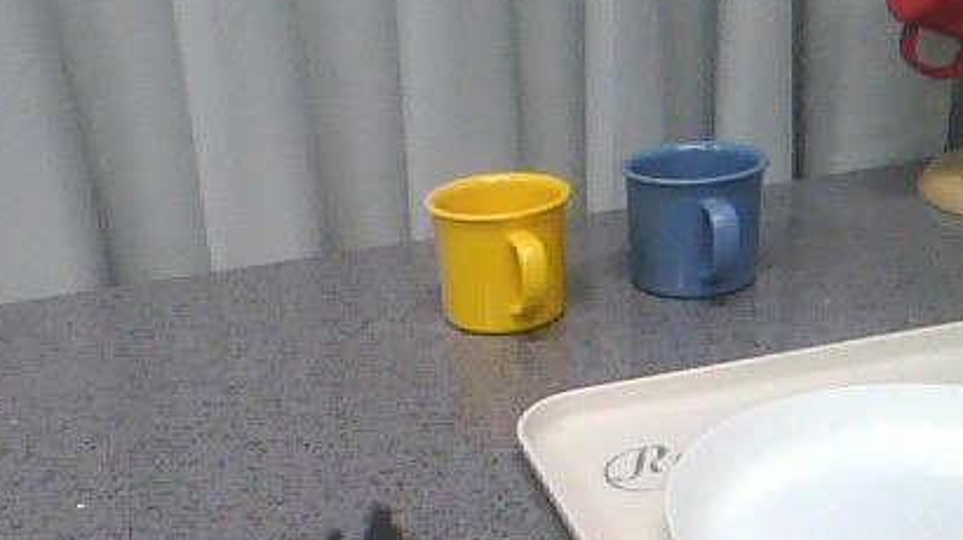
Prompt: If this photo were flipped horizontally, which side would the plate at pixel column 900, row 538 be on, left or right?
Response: Left

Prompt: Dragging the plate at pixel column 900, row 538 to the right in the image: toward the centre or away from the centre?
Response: Away from the centre

